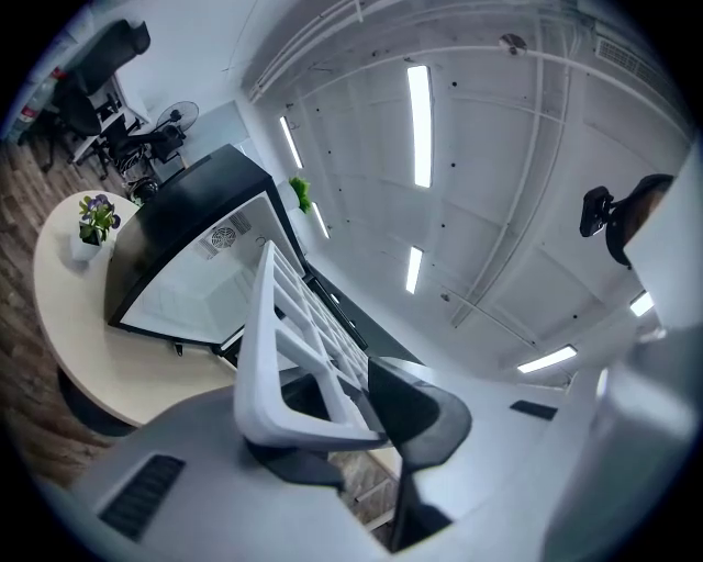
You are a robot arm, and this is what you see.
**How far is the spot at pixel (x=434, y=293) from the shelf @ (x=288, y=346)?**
401 cm

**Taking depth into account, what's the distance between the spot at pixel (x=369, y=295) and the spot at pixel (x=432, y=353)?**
222 cm

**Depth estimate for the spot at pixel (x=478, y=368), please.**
301 cm

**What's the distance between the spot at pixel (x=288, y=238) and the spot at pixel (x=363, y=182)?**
360 cm

